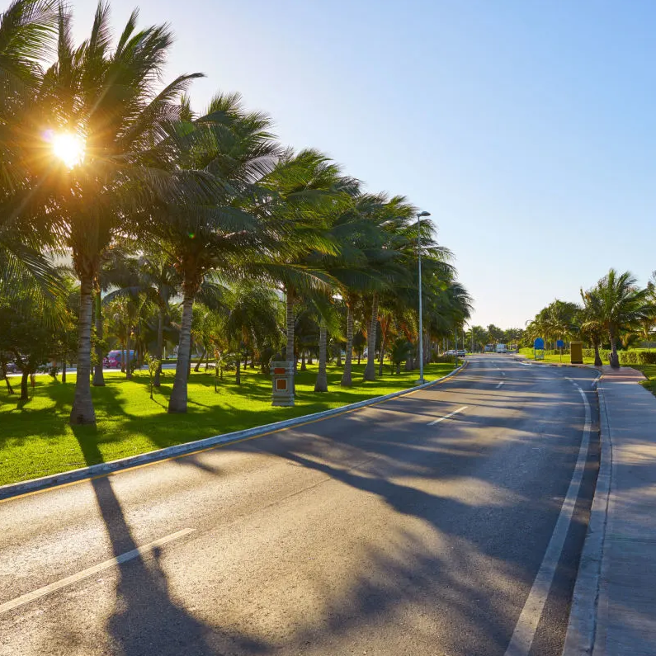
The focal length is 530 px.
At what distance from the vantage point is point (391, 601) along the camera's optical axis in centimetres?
418

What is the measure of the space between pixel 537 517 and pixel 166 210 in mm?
11948

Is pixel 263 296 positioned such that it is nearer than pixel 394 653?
No

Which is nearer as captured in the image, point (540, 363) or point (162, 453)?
point (162, 453)

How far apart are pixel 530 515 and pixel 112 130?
13.1 metres

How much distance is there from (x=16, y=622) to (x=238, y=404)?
15804mm

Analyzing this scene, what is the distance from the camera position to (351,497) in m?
7.05

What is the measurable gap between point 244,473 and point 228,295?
995 inches

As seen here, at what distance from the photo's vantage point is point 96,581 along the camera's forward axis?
458 cm

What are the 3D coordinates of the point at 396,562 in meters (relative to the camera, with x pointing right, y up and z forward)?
(0.64, -2.21, 4.96)

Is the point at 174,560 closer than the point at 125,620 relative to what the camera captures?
No

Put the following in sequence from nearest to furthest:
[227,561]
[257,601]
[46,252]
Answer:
[257,601] < [227,561] < [46,252]

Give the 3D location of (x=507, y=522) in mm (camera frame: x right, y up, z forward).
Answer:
(2086, -2257, 6110)

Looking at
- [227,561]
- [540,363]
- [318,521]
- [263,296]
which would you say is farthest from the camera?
[540,363]

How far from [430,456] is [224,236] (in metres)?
10.2

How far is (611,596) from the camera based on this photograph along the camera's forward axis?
13.7 ft

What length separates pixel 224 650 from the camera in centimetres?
351

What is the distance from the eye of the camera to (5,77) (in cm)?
1035

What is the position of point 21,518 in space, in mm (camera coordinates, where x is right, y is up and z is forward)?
(-3650, -2272, 6277)

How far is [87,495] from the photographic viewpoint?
7265 mm

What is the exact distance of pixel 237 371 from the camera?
106ft

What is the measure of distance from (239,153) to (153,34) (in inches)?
170

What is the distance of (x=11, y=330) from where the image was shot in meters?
18.5
